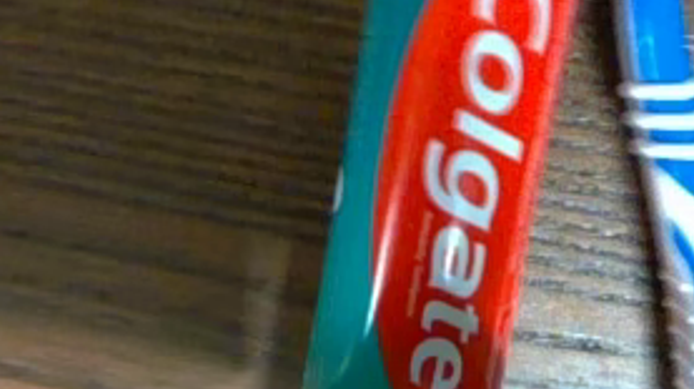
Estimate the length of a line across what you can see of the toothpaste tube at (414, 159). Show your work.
Real span ≈ 2.0 cm
Endpoints: (346, 149), (537, 179)
Span in the image = √((537 - 346)² + (179 - 149)²) = 193 px
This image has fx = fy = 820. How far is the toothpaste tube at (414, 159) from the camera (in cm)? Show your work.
Depth = focal length × real span / span in the image = 820 × 2.0 / 193 = 8.5 cm
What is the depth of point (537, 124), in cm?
8.5
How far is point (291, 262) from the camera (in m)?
0.108
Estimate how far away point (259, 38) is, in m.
0.103
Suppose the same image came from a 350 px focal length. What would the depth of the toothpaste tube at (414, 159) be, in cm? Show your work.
Depth = focal length × real span / span in the image = 350 × 2.0 / 193 = 3.6 cm
